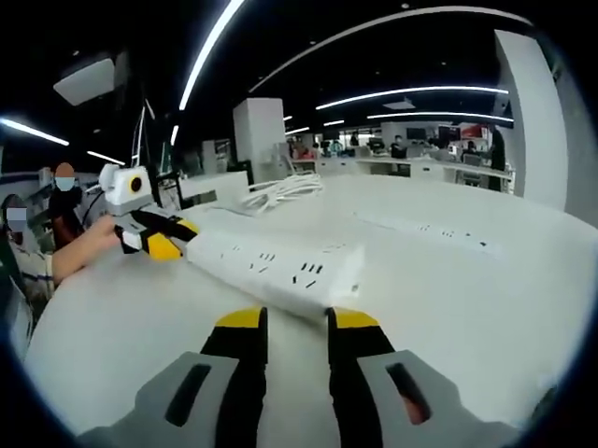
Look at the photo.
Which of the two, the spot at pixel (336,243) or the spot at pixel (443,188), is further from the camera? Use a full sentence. Comparing the spot at pixel (443,188) and the spot at pixel (336,243), the more distant object is the spot at pixel (443,188).
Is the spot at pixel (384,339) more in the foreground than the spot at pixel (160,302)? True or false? true
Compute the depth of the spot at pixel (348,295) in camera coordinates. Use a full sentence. From where the picture was taken, the spot at pixel (348,295) is about 5.2 inches away.
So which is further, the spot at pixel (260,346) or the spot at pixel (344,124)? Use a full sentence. Depth comparison of the spot at pixel (260,346) and the spot at pixel (344,124): the farther is the spot at pixel (344,124).
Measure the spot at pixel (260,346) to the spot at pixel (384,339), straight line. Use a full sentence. The direct distance between the spot at pixel (260,346) and the spot at pixel (384,339) works out to 2.1 inches.
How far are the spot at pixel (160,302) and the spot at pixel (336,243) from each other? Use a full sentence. From the spot at pixel (160,302) to the spot at pixel (336,243) it is 8.5 inches.
